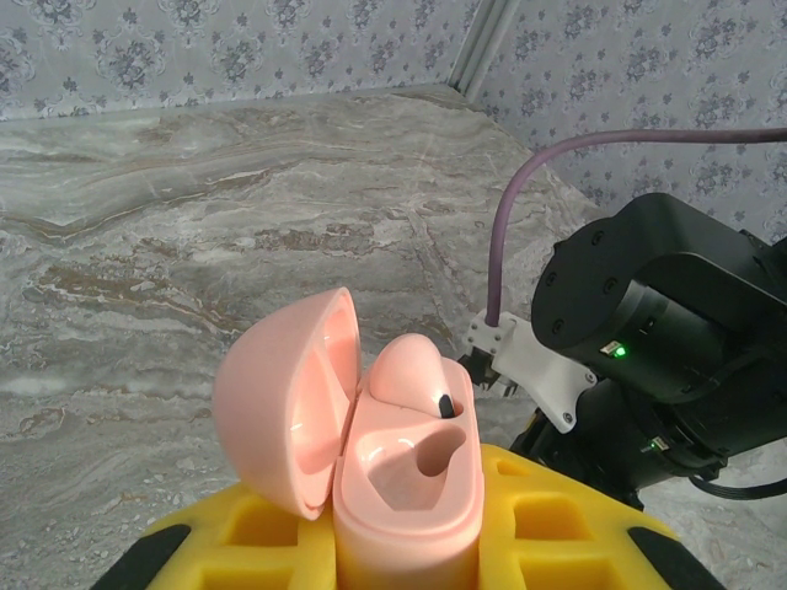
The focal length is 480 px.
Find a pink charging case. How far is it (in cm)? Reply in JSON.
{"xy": [304, 433], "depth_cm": 6.4}
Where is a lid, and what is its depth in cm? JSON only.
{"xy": [285, 387], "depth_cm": 5.7}
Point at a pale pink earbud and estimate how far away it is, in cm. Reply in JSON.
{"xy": [406, 375], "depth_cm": 8.0}
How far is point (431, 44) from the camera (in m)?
0.750
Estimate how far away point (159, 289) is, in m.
0.361
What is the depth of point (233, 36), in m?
0.528
